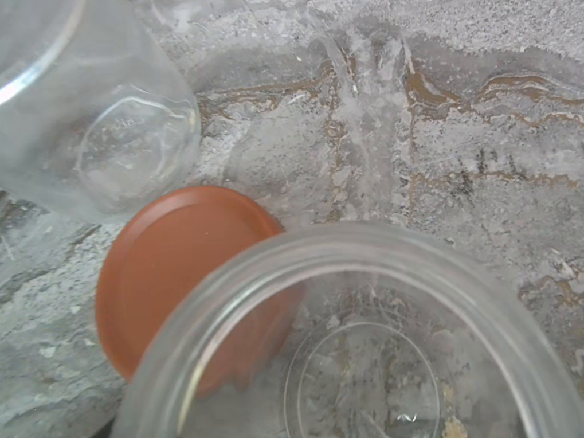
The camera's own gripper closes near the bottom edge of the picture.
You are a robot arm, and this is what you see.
The jar at <407, 430> — left of the gripper or not? Reply YES or NO. NO
Which ways, and how much each, should the gripper shift so its fingertips land on the terracotta lid (centimetres)? A rough figure will do. Use signs: + is right and up and forward. (-7, +0, +9)
Tell me how much farther the gripper must advance to line up with the jar at <407, 430>. (Unit: centimetres) A rough figure will do. 3
Looking through the wrist camera, do I go up or down to face the jar at <407, 430> head-on? down
